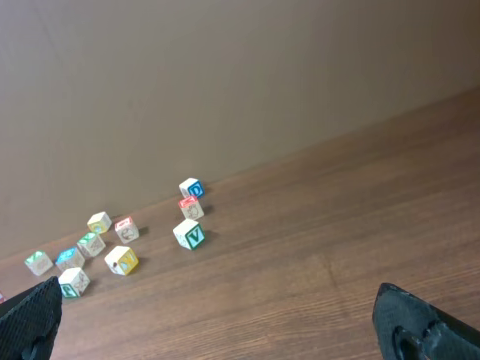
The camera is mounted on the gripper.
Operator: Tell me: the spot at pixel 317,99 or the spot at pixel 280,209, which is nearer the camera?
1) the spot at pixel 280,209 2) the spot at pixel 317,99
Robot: 1
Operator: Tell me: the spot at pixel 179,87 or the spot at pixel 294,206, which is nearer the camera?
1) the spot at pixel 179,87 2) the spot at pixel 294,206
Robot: 2
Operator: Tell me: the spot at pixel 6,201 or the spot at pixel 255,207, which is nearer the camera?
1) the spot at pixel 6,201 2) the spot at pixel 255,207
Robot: 2
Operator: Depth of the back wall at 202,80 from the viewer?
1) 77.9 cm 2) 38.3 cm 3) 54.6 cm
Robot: 3
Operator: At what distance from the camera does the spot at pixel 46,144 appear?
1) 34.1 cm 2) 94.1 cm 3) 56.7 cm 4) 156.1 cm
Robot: 3
